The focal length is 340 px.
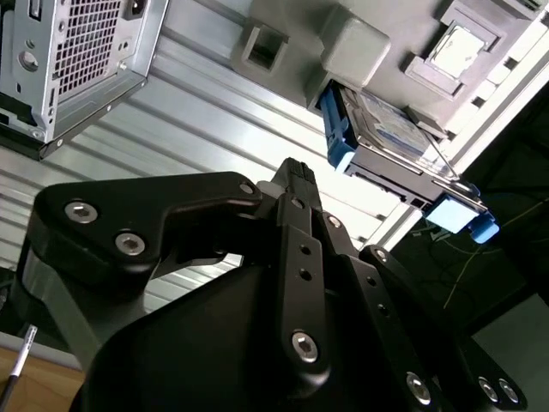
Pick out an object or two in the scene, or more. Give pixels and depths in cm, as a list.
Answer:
- disk (390, 129): 25.0 cm
- grey holder (300, 34): 30.2 cm

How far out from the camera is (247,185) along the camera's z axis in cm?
12.1

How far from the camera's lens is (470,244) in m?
1.444

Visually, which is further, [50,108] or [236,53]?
[236,53]

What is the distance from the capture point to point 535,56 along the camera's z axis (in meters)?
0.305

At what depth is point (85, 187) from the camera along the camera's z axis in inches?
3.12

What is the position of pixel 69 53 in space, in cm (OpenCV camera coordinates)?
(-12.6, -9.3, 20.7)

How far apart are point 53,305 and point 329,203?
355mm

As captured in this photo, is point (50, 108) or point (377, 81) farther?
point (377, 81)

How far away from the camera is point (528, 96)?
1.067ft

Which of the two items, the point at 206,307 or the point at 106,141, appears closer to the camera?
the point at 206,307

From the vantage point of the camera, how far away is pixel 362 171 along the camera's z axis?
8.11 inches

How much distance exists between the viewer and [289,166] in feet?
0.528

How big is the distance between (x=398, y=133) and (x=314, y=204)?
145 millimetres

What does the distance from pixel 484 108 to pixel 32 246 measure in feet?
1.261

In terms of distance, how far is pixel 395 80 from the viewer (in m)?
0.316

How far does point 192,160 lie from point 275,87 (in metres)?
0.125

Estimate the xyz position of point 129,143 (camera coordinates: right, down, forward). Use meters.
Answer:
(-0.161, -0.068, 0.377)
